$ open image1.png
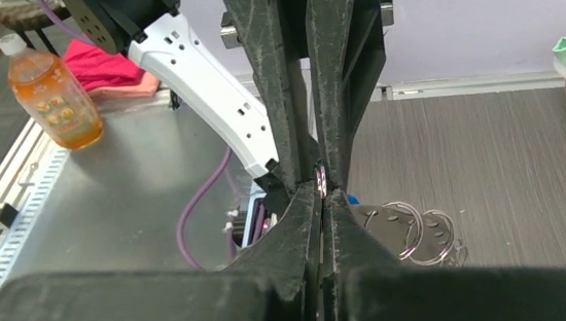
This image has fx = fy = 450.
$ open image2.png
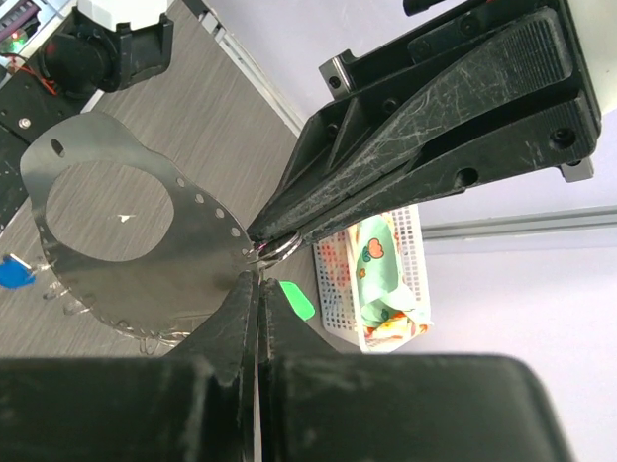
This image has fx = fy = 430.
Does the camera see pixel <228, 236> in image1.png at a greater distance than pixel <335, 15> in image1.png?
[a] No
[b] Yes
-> b
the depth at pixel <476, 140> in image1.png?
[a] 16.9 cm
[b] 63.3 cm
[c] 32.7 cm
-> b
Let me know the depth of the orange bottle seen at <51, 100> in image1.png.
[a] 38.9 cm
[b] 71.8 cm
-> b
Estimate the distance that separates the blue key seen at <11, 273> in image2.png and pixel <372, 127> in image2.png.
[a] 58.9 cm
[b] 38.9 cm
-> b
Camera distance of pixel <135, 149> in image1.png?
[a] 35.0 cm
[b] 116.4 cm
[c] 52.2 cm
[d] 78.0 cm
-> d
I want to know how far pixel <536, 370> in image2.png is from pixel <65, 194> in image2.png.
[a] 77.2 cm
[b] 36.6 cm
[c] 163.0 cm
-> a
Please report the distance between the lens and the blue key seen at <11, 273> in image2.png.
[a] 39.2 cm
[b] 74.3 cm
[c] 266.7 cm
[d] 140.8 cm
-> a
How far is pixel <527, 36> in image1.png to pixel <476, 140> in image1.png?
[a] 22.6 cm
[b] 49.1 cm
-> a
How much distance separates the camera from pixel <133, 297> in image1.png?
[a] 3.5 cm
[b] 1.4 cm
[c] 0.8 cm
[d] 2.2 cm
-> a
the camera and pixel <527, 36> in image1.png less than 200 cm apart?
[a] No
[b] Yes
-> b
